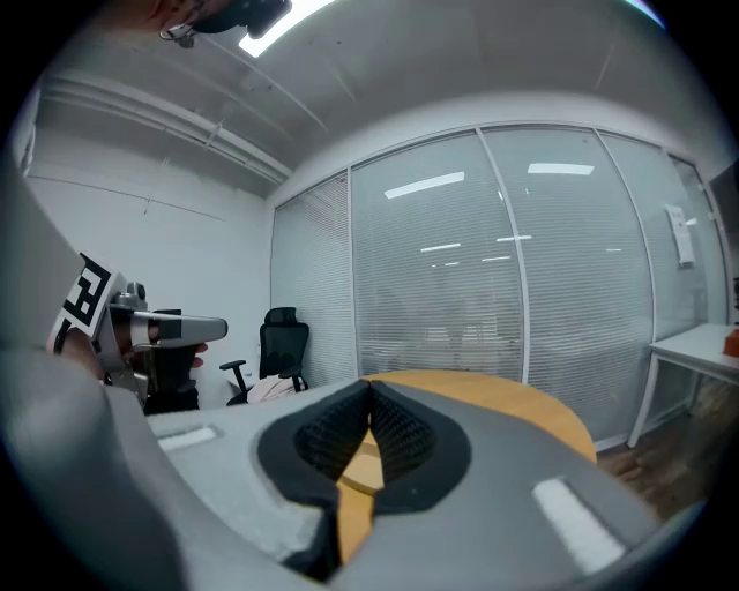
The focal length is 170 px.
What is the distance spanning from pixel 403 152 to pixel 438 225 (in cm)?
72.4

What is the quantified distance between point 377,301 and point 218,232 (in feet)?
6.11

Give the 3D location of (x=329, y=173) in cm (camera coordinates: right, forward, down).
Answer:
(-40.7, 145.4, -113.8)

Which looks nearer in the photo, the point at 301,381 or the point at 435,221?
the point at 435,221

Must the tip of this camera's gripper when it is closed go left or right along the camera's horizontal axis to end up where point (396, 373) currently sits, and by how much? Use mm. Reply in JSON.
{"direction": "right", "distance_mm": 147}

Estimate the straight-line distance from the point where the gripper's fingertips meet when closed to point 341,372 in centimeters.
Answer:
135.8

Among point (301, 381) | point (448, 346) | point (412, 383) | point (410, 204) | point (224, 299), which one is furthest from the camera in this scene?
point (224, 299)

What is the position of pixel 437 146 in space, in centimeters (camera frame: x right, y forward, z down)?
(49.1, 105.0, -111.7)

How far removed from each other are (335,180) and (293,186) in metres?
0.63

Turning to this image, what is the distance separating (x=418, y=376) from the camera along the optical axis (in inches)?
34.24

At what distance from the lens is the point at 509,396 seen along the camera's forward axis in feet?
1.71

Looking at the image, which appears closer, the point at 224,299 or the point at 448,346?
the point at 448,346

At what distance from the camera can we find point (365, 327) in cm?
124.0

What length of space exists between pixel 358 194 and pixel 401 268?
742 millimetres

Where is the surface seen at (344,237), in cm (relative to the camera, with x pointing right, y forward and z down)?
(-22.1, 134.9, -44.5)

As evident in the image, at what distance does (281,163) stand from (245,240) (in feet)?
3.25

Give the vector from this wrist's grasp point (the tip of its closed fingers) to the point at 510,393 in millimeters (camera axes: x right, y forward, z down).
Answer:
(573, 437, 357)

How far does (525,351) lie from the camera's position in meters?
0.76

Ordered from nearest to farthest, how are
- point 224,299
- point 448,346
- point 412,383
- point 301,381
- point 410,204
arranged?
point 412,383 < point 448,346 < point 410,204 < point 301,381 < point 224,299

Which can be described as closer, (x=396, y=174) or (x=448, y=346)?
(x=448, y=346)

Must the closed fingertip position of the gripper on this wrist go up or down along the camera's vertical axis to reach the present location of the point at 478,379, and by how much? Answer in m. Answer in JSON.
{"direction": "down", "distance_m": 0.380}

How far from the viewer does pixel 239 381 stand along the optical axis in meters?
1.13

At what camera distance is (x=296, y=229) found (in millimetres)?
1623

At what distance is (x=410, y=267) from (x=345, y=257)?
1.692 feet

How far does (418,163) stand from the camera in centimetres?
111.1

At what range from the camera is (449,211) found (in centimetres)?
100.8

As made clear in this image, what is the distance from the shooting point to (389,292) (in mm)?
1170
